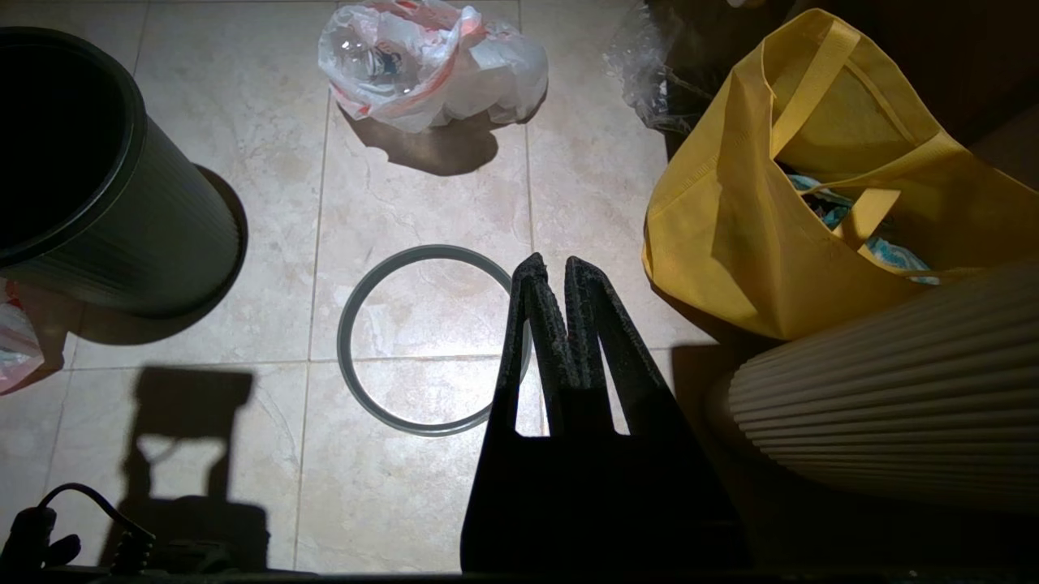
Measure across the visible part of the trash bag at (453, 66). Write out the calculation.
Physical span ≈ 32.8 cm
Edge pixels: (320, 66), (547, 66)
Span in the image = 547 − 320 = 227 px
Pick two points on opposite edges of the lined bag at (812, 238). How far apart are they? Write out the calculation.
Physical span ≈ 28.3 cm
Edge pixels: (734, 323), (928, 112)
Span in the image = √((928 − 734)² + (323 − 112)²) = 287 px
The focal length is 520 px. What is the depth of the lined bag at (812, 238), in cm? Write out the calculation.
Distance = focal length × physical span / span in the image = 520 × 28.3 / 287 = 51.3 cm
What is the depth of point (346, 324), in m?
0.70
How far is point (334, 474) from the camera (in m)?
0.65
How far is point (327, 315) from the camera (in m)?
0.71
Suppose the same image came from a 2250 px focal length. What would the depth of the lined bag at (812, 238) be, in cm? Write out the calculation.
Distance = focal length × physical span / span in the image = 2250 × 28.3 / 287 = 221.9 cm
